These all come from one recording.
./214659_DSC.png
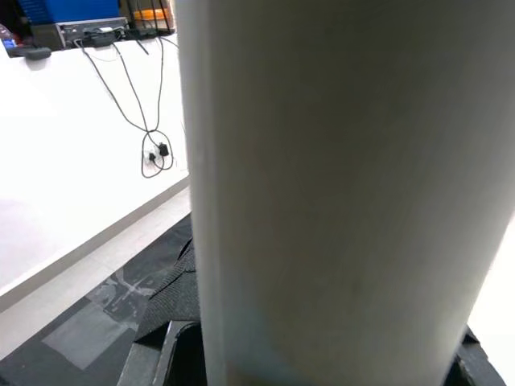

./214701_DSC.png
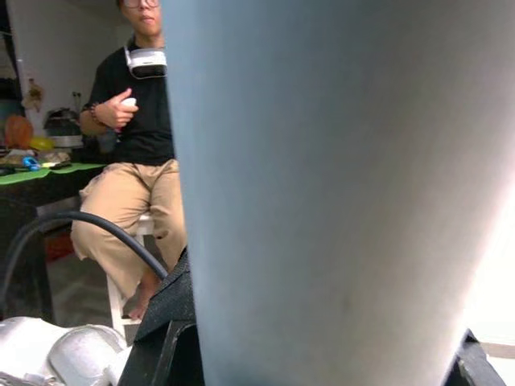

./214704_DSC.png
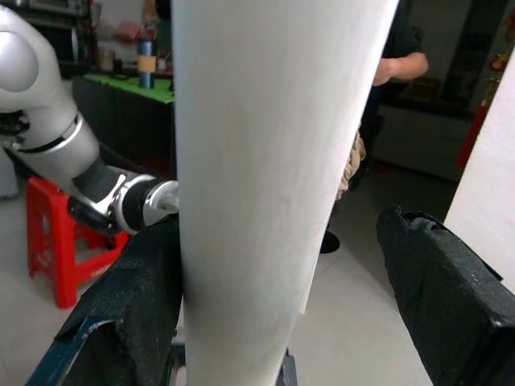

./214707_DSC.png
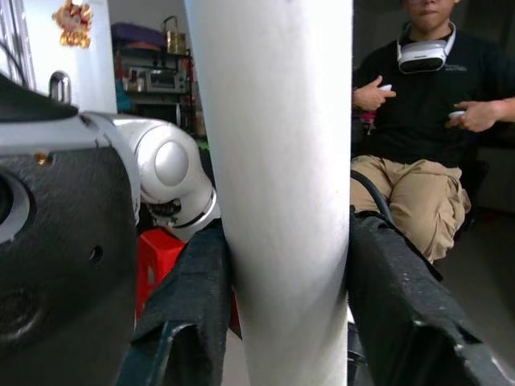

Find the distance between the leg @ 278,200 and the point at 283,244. 1.1 centimetres
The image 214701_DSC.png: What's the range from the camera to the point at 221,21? Depth: 4.4 centimetres.
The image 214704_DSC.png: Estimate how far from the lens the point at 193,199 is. About 6.5 centimetres from the camera.
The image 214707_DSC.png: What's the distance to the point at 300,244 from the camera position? Roughly 7.4 centimetres from the viewpoint.
